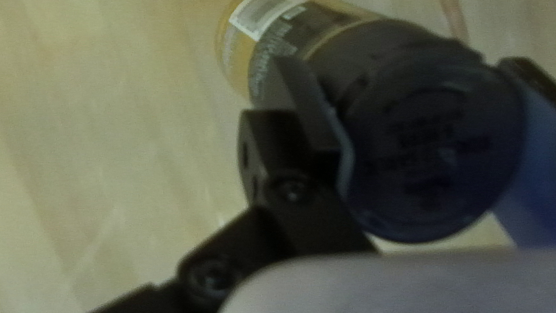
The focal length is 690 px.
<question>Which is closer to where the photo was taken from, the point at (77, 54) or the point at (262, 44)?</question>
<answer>That would be the point at (262, 44).</answer>
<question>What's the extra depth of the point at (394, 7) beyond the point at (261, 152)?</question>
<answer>Depth difference is 16.3 cm.</answer>
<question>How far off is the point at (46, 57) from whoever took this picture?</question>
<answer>Around 25.6 cm.</answer>
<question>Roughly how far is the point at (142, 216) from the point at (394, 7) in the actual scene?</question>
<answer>Around 13.7 cm.</answer>
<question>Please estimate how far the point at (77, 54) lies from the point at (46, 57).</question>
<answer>I get 1.2 cm.</answer>
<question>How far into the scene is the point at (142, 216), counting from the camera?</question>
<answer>Approximately 29.5 cm.</answer>
